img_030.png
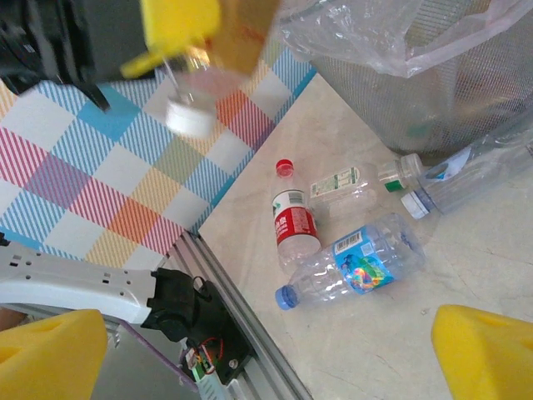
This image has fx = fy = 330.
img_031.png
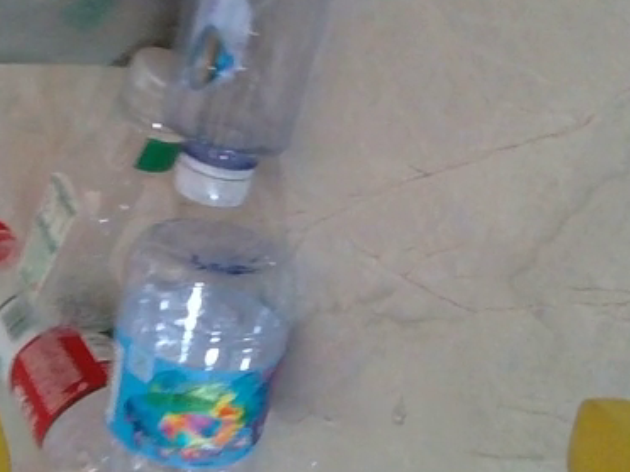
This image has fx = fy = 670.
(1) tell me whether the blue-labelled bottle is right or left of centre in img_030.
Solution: Right
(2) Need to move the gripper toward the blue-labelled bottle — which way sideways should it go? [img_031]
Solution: Left
